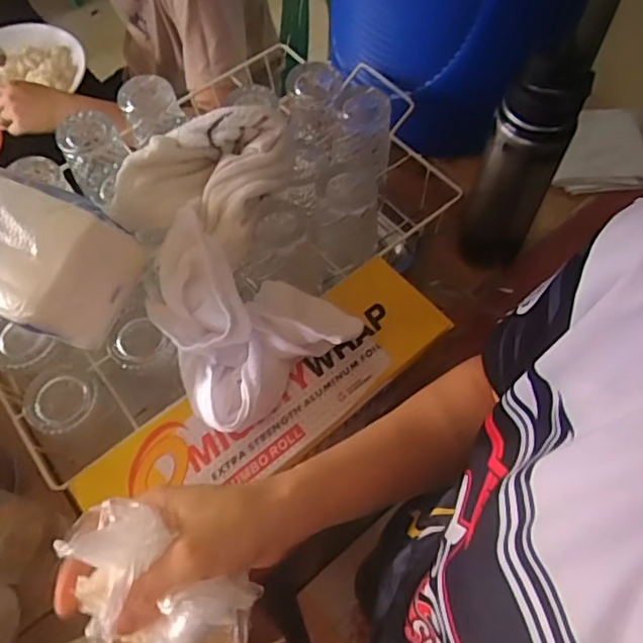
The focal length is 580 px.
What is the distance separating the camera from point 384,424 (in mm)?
407

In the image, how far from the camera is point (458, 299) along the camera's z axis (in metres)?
0.660

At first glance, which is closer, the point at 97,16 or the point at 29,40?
the point at 29,40

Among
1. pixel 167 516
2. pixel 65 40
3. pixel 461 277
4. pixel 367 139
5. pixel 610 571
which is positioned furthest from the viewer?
pixel 65 40

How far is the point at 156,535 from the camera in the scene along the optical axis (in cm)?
33.0

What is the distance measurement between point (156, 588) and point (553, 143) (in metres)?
0.479

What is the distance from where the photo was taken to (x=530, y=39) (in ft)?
2.324

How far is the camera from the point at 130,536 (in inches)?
12.80

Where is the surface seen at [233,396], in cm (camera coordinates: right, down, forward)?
(-7.4, 6.3, 48.6)

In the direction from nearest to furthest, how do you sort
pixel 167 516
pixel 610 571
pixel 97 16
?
1. pixel 610 571
2. pixel 167 516
3. pixel 97 16

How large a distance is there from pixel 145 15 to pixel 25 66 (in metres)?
0.219

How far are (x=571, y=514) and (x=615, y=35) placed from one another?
1.477 m

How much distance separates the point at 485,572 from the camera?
0.264 metres

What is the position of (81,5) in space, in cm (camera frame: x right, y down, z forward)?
(-89.2, -117.4, 215.5)

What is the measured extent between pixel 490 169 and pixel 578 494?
0.410 meters

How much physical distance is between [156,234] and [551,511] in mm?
413

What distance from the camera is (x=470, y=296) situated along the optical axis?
26.16 inches

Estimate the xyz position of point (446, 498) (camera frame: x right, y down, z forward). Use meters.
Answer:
(0.102, 0.145, 0.473)

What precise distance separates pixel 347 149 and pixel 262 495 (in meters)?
0.400

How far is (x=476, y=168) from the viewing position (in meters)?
0.770

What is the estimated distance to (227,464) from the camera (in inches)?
19.36

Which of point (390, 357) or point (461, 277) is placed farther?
point (461, 277)

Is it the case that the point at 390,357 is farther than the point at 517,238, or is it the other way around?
the point at 517,238
